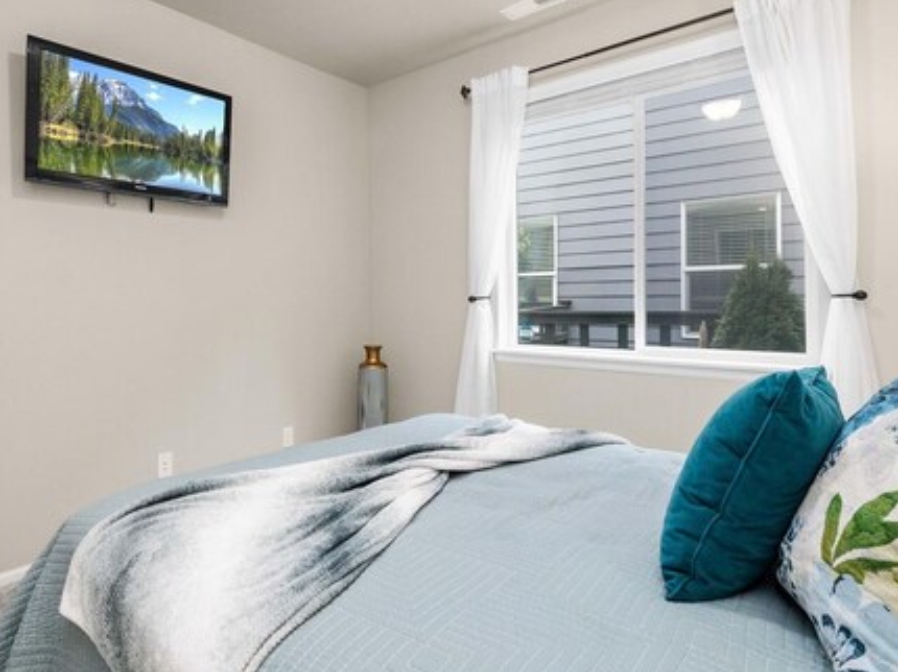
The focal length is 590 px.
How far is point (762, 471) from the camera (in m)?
0.96
